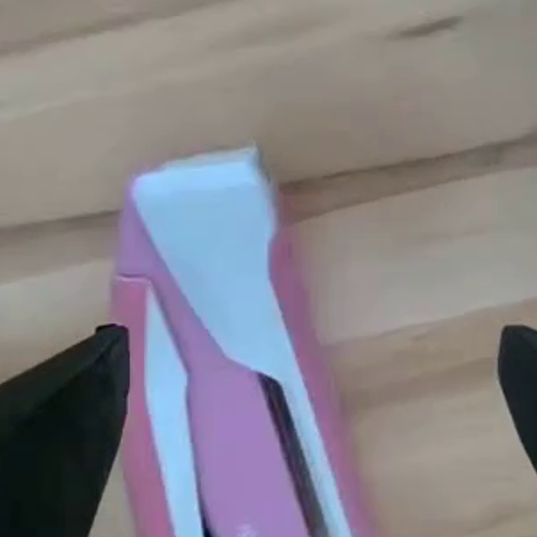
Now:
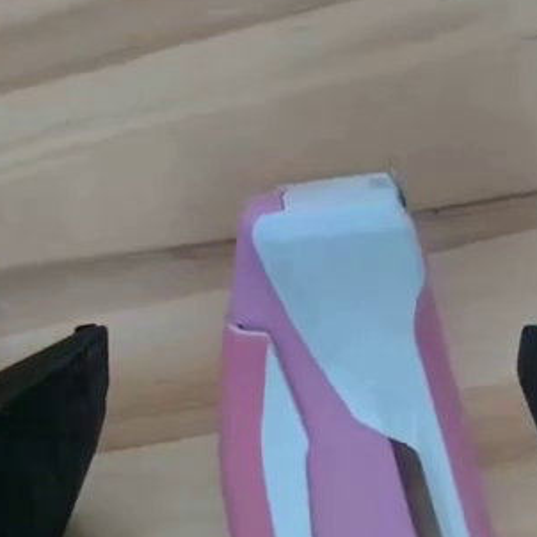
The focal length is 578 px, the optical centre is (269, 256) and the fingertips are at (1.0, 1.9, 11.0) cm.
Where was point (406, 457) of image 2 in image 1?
[272, 390]
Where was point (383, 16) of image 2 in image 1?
[249, 17]
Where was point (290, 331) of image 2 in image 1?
[168, 279]
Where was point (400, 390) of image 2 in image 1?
[261, 325]
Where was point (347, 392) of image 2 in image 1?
[219, 333]
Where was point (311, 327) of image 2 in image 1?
[186, 275]
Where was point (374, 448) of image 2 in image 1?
[244, 381]
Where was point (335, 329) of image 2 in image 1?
[203, 273]
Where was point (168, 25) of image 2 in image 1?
[69, 20]
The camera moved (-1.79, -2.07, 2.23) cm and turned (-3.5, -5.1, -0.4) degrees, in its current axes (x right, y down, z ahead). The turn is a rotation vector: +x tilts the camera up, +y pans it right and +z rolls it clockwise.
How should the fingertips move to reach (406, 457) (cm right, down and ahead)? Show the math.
Match in image 1: (272, 390)
Lens distortion: small
Corrected for the turn = (272, 390) rotated by (3.5, 5.1, 0.4) degrees = (322, 354)
Shift in y = 354 − 457 = -103 px
Pixels from centre = 354 − 256 = 98 px
Depth = (focal length × move down − pixels from centre × move ahead) / shift = (578 × (-2.07) − 98 × 2.23) / (-103) = (-1196.46 − 218.54) / (-103) = -1415 / (-103) = 13.7 cm
Right of the camera = (x − centre x) × depth / focal length = (406 − 269) × 13.7 / 578 = 3.2 cm
Down from the camera = (y − centre y) × depth / focal length = (457 − 256) × 13.7 / 578 = 4.8 cm
Offset = (right, down, depth) − fingertips = (3.2, 4.8, 13.7) − (1.0, 1.9, 11.0) = (2.2, 2.9, 2.7) cm
Is that point where the fingertips would close? no
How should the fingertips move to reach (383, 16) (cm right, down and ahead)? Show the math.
Match in image 1: (249, 17)
Lens distortion: small
Corrected for the turn = (249, 17) rotated by (3.5, 5.1, 0.4) degrees = (303, -26)
Shift in x = 303 − 383 = -80 px
Pixels from centre = 303 − 269 = 34 px
Depth = (focal length × move right − pixels from centre × move ahead) / shift = (578 × (-1.79) − 34 × 2.23) / (-80) = (-1034.62 − 75.82) / (-80) = -1110.44 / (-80) = 13.9 cm
Right of the camera = (x − centre x) × depth / focal length = (383 − 269) × 13.9 / 578 = 2.7 cm
Down from the camera = (y − centre y) × depth / focal length = (16 − 256) × 13.9 / 578 = -5.8 cm
Offset = (right, down, depth) − fingertips = (2.7, -5.8, 13.9) − (1.0, 1.9, 11.0) = (1.7, -7.7, 2.9) cm
Is that point where the fingertips would close? no
